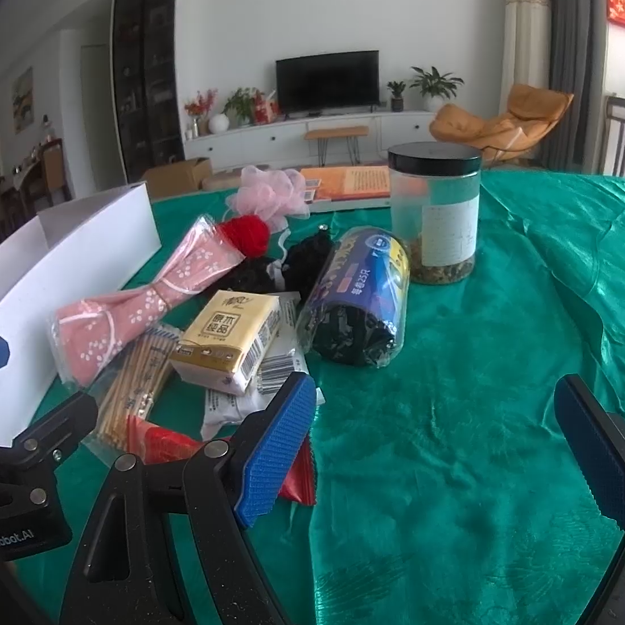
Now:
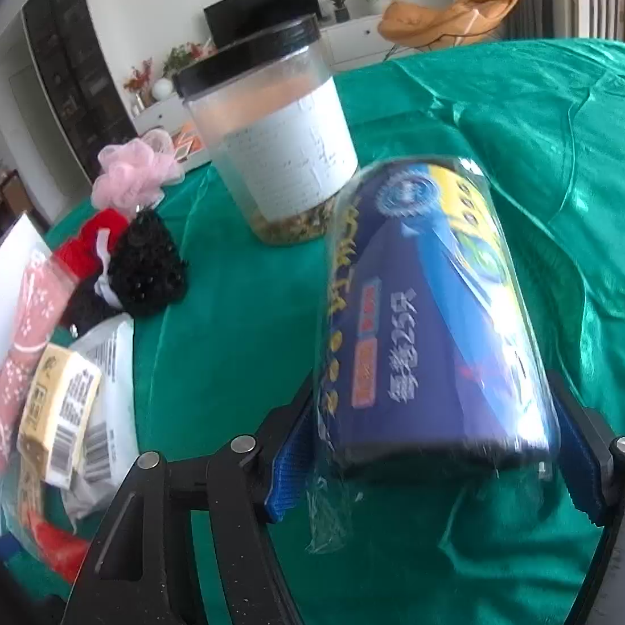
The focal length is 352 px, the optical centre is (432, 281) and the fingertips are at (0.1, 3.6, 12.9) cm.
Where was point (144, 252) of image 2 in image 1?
[322, 258]
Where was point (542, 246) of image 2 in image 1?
[580, 307]
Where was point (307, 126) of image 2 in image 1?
[467, 217]
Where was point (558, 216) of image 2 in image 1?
[588, 295]
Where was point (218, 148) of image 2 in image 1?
[409, 212]
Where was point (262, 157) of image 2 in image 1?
[441, 227]
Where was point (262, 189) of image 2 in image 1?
[431, 245]
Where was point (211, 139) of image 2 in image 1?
[405, 204]
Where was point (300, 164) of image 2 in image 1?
[458, 237]
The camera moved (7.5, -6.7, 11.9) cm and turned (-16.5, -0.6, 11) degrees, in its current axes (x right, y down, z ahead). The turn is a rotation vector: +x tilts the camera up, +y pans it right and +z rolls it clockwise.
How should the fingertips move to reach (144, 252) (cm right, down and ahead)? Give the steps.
Same point in image 1: (322, 258)
Lens distortion: too large to triangulate
Depth by eye ≈ 16.1 cm
Right of the camera ≈ -17.7 cm
Down from the camera ≈ -1.8 cm
Offset = (right, down, depth) - fingertips = (-17.7, -1.8, 16.1) - (0.1, 3.6, 12.9) = (-17.8, -5.4, 3.2) cm
Would the fingertips close on that exact spot? no
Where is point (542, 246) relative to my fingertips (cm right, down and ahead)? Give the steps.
Same point in image 1: (580, 307)
Lens distortion: small
Corrected for the turn = (580, 307) rotated by (16.5, 0.6, -11) degrees = (582, 174)
Disparity in y = 174 - 246 = -72 px
Pixels from centre = 174 - 281 = -107 px
Depth = (focal length × move down - pixels from centre × move ahead) / disparity = (352 × (-6.7) - (-107) × 11.9) / (-72) = (-2358.4 - (-1273.3)) / (-72) = -1085.1 / (-72) = 15.1 cm
Right of the camera ≈ 4.9 cm
Down from the camera ≈ -1.5 cm
Offset = (right, down, depth) - fingertips = (4.9, -1.5, 15.1) - (0.1, 3.6, 12.9) = (4.8, -5.1, 2.2) cm
Would the fingertips close on that exact spot? no
